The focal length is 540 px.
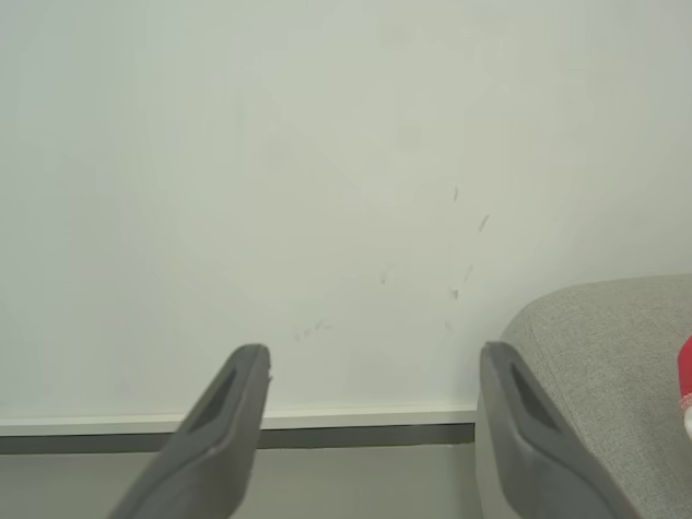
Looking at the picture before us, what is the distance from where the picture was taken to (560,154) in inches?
22.54

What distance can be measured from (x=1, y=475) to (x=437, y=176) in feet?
2.526

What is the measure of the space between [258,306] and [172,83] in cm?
26.1

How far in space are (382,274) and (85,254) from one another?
1.179ft

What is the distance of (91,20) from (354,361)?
0.463 m

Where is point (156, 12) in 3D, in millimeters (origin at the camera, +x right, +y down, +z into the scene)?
(-180, -236, 569)

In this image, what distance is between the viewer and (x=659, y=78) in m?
0.533

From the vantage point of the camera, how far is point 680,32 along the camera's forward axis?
1.692 feet

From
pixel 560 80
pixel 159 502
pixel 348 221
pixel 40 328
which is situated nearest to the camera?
pixel 159 502

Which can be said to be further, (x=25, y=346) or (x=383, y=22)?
(x=25, y=346)

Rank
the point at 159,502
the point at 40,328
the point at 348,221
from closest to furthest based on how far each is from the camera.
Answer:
the point at 159,502
the point at 348,221
the point at 40,328

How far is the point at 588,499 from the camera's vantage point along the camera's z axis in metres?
0.065

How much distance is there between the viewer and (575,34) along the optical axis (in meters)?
0.529

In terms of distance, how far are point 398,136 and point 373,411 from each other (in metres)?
0.365

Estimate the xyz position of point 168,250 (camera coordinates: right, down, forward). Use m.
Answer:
(-0.209, -0.010, 0.667)

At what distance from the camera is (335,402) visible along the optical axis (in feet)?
2.400

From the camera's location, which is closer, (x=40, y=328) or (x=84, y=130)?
(x=84, y=130)

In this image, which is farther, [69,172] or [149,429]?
[149,429]

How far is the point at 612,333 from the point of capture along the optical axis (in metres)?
0.398

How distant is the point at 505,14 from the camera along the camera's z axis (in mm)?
531

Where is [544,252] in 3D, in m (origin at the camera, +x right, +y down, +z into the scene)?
(0.234, -0.010, 0.615)

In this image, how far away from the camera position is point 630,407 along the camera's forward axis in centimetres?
32.8

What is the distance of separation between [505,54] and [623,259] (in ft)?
0.880
